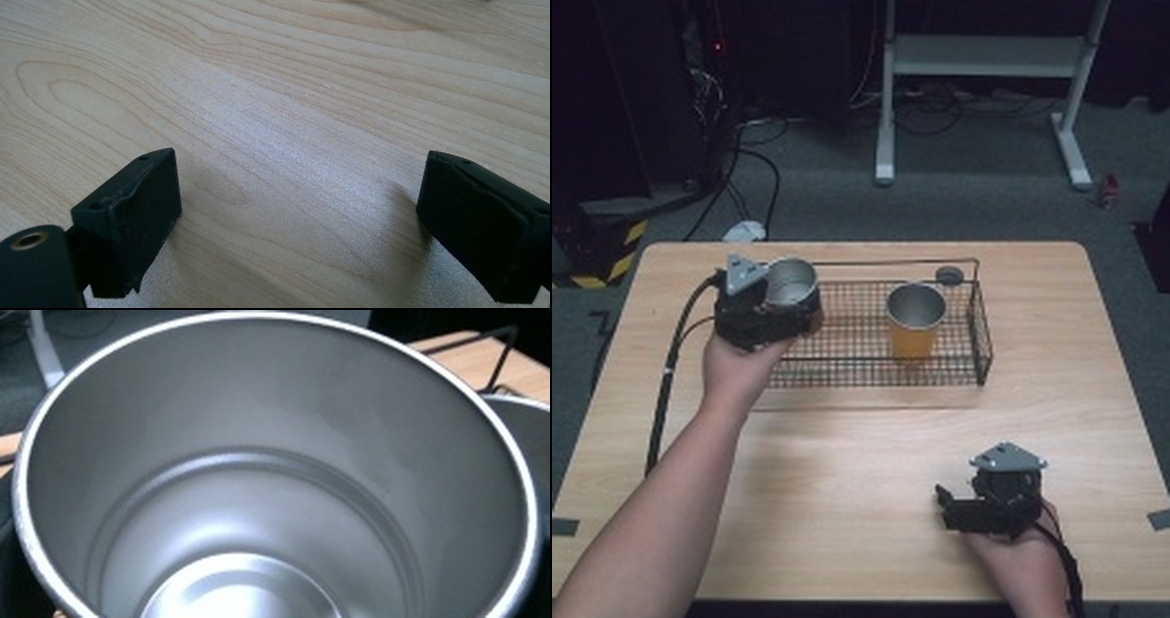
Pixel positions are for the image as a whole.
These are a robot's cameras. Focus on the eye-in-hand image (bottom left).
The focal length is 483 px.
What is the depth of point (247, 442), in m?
0.10
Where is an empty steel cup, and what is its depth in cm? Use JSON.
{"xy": [258, 552], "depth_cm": 11.6}
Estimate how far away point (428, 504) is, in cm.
8.4
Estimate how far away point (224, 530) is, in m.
0.11
